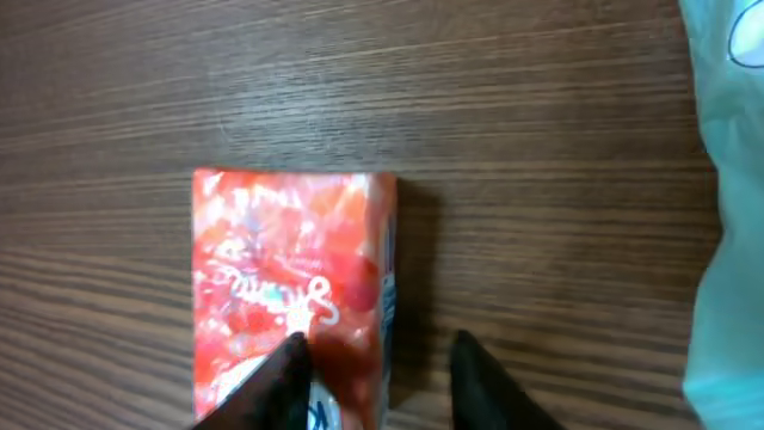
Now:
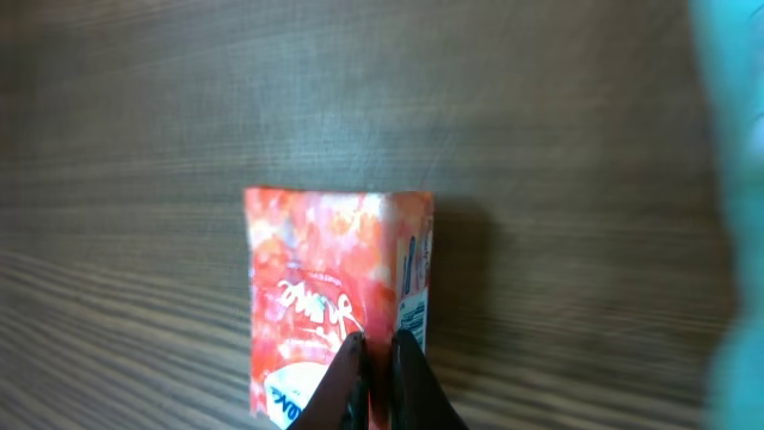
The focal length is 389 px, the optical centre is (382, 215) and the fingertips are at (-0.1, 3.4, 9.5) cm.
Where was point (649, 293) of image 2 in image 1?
[624, 235]
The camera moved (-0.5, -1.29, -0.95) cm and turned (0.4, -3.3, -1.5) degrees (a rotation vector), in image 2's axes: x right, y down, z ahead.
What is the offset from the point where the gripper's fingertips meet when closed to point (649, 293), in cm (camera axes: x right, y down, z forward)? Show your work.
Same point in image 1: (624, 235)
Lens distortion: small
Without the rotation = (624, 235) rotated by (-0.4, 3.3, 1.5) degrees = (656, 245)
Shift in y = 245 - 293 = -48 px
Pixels from centre = 245 - 215 = 30 px
Depth = (focal length * move down - pixels from centre * move ahead) / shift = (389 * (-1.29) - 30 * (-0.95)) / (-48) = (-501.81 - (-28.5)) / (-48) = -473.31 / (-48) = 9.9 cm
Right of the camera = (x - centre x) * depth / focal length = (649 - 382) * 9.9 / 389 = 6.8 cm
Down from the camera = (y - centre y) * depth / focal length = (293 - 215) * 9.9 / 389 = 2.0 cm
Offset = (right, down, depth) - fingertips = (6.8, 2.0, 9.9) - (-0.1, 3.4, 9.5) = (6.9, -1.4, 0.4) cm
Would closing now pinch that exact spot? no
